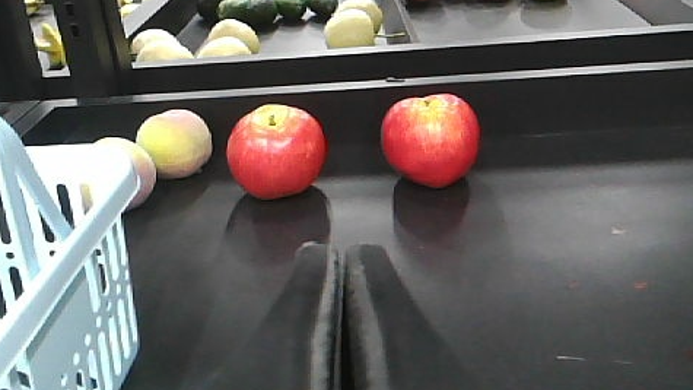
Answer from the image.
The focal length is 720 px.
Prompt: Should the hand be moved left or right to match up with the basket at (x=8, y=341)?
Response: Left.

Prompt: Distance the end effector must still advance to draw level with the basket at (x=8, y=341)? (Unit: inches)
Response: Approximately 6.6 inches.

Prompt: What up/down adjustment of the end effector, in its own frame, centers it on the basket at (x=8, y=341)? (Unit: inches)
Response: Down: 5.4 inches.

